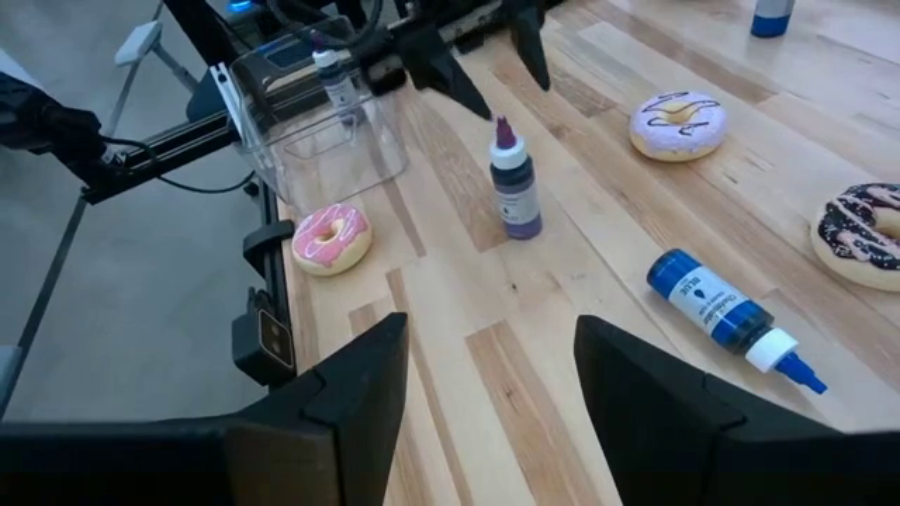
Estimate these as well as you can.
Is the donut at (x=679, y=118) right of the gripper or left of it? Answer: Right for the donut at (x=679, y=118).
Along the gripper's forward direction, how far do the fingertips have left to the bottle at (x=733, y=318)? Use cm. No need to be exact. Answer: 16 cm in the pointing direction.
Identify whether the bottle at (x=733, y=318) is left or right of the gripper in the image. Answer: Easy: right.
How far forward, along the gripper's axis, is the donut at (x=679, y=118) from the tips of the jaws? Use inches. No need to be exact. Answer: 14 in or so.
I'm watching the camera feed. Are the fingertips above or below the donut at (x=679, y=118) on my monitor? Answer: The fingertips appear below the donut at (x=679, y=118) in the shot.
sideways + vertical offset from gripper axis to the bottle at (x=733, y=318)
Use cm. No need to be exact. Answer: Move 17 cm to the right and 8 cm down.
